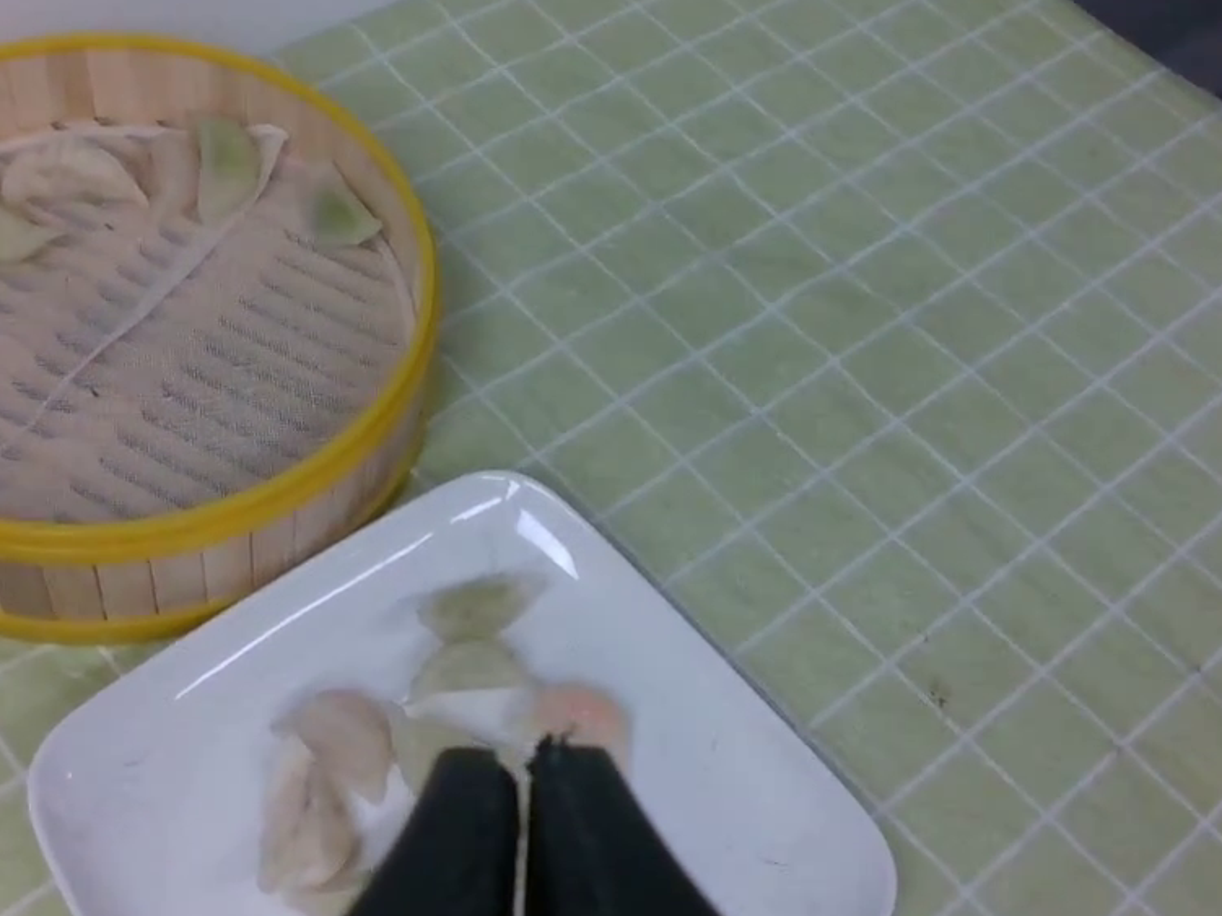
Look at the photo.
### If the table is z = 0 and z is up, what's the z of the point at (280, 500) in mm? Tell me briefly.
Its height is 61 mm.

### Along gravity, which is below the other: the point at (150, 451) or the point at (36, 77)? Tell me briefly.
The point at (150, 451) is lower.

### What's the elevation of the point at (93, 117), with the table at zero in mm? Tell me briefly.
It's 38 mm up.

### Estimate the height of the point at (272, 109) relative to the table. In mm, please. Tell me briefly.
Its height is 56 mm.

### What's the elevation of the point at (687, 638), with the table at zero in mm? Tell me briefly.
It's 17 mm up.

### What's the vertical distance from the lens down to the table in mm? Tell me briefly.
The camera is at 495 mm.

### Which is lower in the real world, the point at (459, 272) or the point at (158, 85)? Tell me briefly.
The point at (459, 272) is lower.

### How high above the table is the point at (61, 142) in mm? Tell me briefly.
It's 45 mm up.

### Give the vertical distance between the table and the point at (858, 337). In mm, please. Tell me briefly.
It's 0 mm up.

